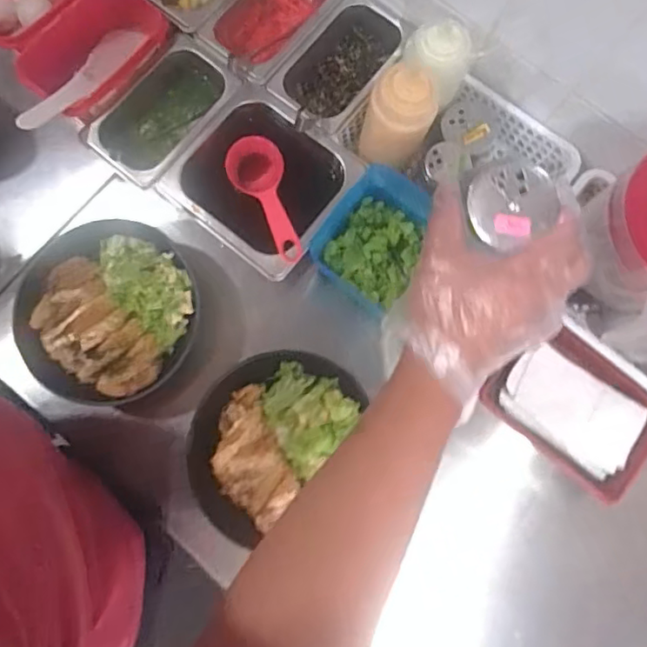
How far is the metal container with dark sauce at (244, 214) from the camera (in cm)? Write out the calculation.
Opposite edges: (184, 154), (307, 251)
Actual size ≈ 17.6 cm
Size in the image = √((307 - 184)² + (251 - 154)²) = 157 px
Focal length ≈ 600 px
Depth = focal length · actual size / size in the image = 600 · 17.6 / 157 = 67.3 cm
